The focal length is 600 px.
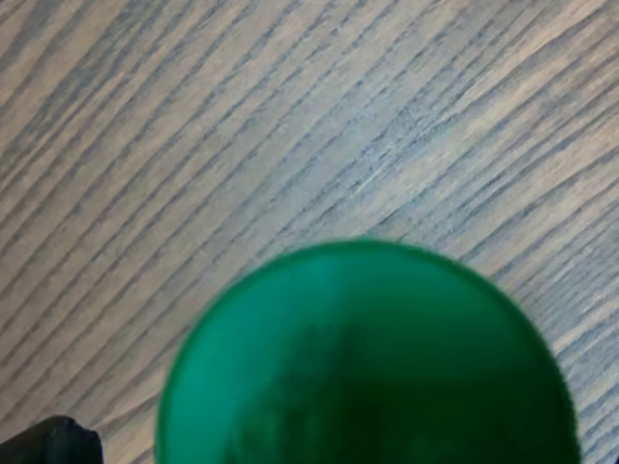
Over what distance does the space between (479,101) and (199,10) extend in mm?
92

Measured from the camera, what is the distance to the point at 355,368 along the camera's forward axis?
90 mm

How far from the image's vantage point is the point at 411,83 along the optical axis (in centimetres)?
17.8

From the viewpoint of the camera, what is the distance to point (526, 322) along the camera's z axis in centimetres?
8.8

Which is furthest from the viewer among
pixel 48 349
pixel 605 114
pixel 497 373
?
pixel 48 349

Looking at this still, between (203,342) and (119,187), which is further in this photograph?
(119,187)

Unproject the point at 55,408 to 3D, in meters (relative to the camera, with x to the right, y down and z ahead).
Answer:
(-0.078, 0.055, 0.187)

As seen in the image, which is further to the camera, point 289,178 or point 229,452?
point 289,178

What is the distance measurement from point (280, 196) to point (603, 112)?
0.098m

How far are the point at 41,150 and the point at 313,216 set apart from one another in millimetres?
91

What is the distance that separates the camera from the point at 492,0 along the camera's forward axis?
17.6 cm

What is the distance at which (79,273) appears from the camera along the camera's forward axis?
19.0 centimetres

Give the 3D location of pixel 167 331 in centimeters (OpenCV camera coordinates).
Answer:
(-4.3, 3.0, 18.3)

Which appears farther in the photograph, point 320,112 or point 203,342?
point 320,112

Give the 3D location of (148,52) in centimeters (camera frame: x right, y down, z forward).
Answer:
(-5.1, -5.7, 19.3)

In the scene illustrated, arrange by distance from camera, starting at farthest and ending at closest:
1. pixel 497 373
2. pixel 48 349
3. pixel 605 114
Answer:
pixel 48 349 → pixel 605 114 → pixel 497 373

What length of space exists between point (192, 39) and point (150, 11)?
0.056 ft

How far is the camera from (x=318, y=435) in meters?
0.090

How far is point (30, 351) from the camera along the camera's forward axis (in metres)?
0.190

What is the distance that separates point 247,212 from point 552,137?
9.3 centimetres

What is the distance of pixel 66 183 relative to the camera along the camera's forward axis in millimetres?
194

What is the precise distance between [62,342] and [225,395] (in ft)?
0.377

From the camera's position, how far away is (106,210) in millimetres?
190
